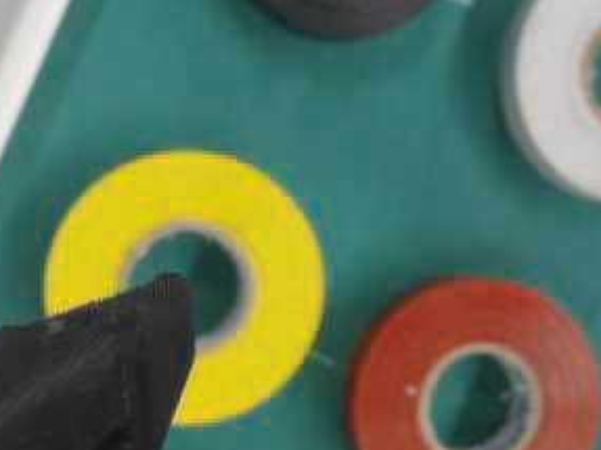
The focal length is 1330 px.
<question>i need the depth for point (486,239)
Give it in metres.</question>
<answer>0.400 m</answer>
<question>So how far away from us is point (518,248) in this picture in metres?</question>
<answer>0.401 m</answer>
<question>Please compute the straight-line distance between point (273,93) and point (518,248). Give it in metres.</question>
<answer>0.087 m</answer>
